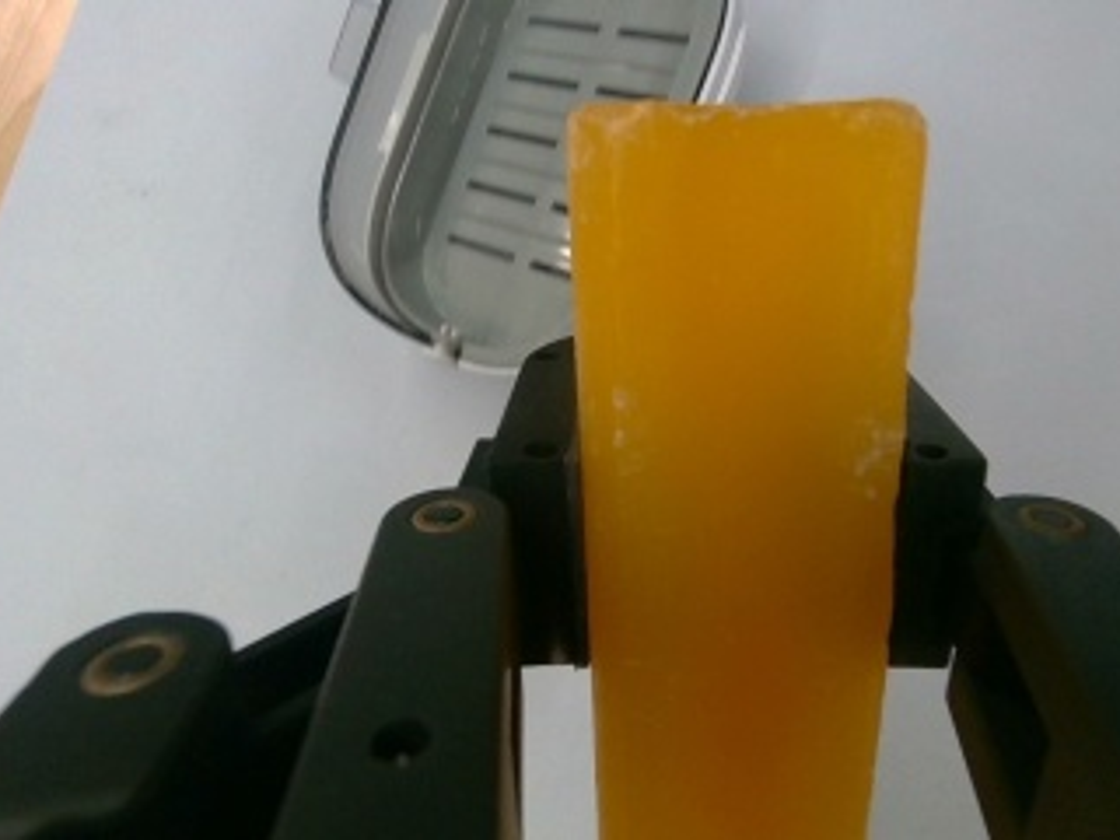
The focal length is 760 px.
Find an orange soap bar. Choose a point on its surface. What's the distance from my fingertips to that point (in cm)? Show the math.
Where the fingertips would meet: pixel (688, 387), depth ≈ 10.8 cm
Orange soap bar: pixel (743, 204), depth ≈ 7.1 cm
Forward = object depth − fingertip depth = 7.1 − 10.8 = -3.7 cm
Right of the fingertips ≈ 0.4 cm
Down from the fingertips ≈ -1.6 cm
Distance = √(forward² + right² + down²) = √((-3.7)² + 0.4² + (-1.6)²) = 4.1 cm
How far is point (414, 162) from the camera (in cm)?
21.3
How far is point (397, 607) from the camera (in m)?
0.06
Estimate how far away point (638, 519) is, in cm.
7.9
